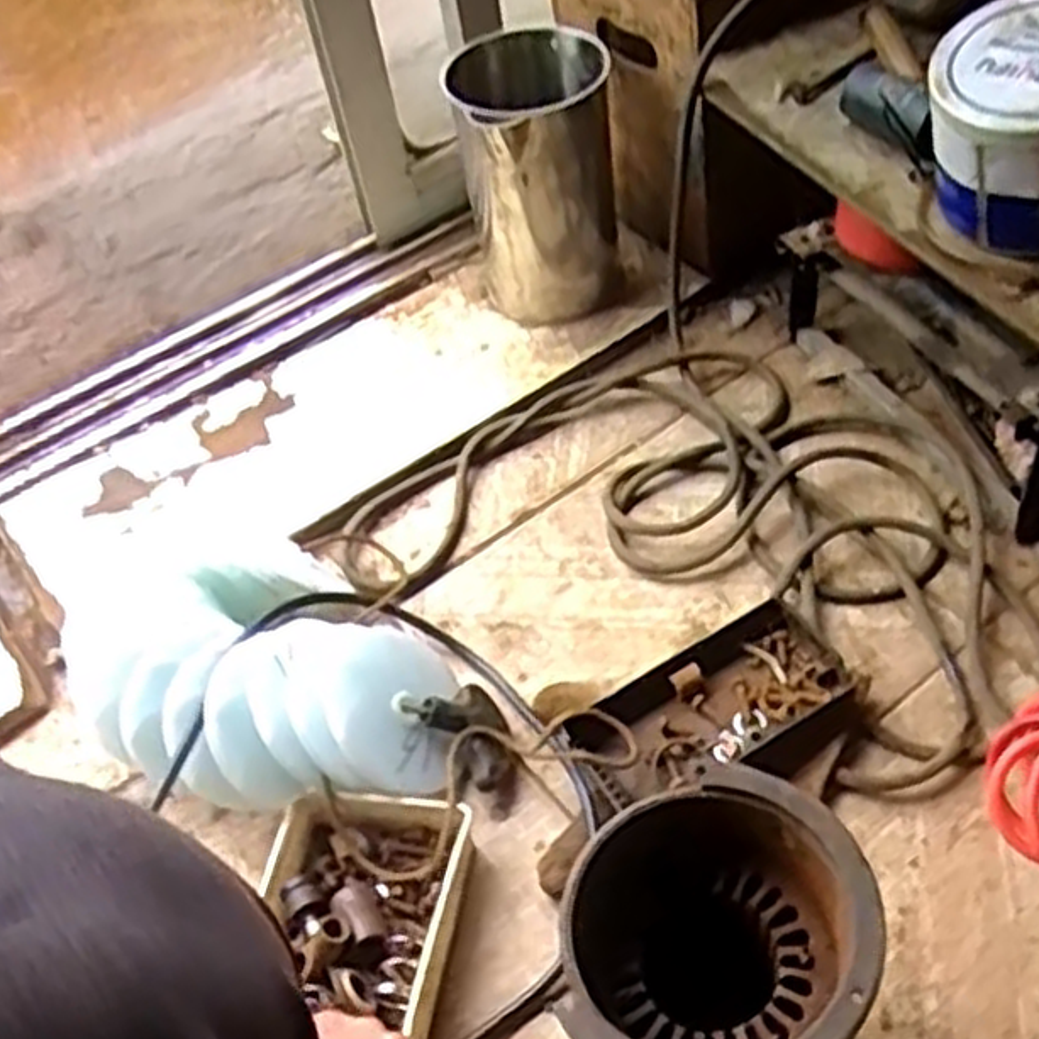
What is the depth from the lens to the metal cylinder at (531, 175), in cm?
97.9
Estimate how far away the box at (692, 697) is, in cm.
75.4
